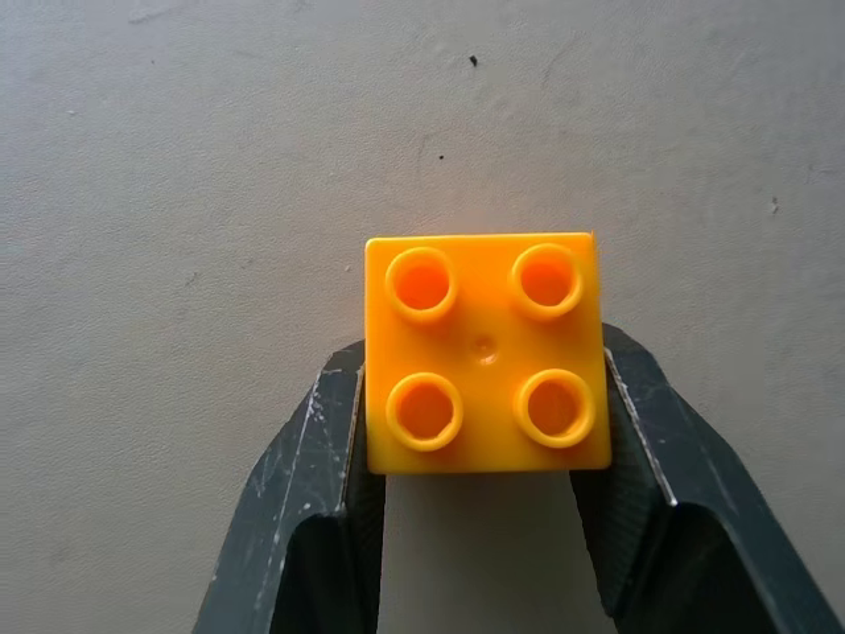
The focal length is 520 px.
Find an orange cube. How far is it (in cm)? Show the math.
Location: (485, 353)
Edges: (483, 235), (489, 471)
Span in pixels = √((489 - 483)² + (471 - 235)²) = 236 px
Physical span ≈ 3.5 cm
Depth = focal length × physical span / span in pixels = 520 × 3.5 / 236 = 7.7 cm
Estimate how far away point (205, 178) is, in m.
0.12
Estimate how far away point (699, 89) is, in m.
0.11
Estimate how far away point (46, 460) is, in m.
0.11
